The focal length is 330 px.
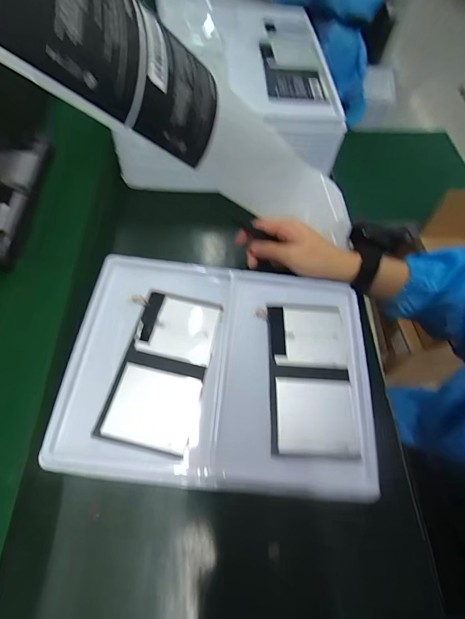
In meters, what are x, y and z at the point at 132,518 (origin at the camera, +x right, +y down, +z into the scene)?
(-0.125, 0.260, 0.413)

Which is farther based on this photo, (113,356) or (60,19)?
(113,356)

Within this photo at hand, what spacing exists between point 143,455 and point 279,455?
0.13 m

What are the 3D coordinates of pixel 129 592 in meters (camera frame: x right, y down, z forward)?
(-0.111, 0.307, 0.361)

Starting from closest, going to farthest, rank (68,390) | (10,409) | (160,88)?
1. (160,88)
2. (68,390)
3. (10,409)

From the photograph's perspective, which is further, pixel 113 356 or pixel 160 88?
pixel 113 356

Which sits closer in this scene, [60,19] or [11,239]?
[60,19]

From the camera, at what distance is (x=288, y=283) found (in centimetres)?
42.7

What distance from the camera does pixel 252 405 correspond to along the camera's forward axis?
0.35m

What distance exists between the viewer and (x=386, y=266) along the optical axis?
42.3cm

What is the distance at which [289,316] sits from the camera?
409 millimetres

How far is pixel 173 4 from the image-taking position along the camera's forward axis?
835mm

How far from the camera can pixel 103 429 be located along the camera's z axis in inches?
12.82

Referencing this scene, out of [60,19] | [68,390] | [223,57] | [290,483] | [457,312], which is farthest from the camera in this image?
[223,57]

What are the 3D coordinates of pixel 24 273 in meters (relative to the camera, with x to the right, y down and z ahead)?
(-0.296, -0.051, 0.472)

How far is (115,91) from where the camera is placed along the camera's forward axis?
17.2cm

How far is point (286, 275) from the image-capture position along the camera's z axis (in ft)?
1.41

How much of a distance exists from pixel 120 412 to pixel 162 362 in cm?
6.5

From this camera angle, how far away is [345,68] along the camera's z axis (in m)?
1.02

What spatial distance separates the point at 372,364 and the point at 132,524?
1.203ft

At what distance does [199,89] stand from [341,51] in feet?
3.39

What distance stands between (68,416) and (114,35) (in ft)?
1.04
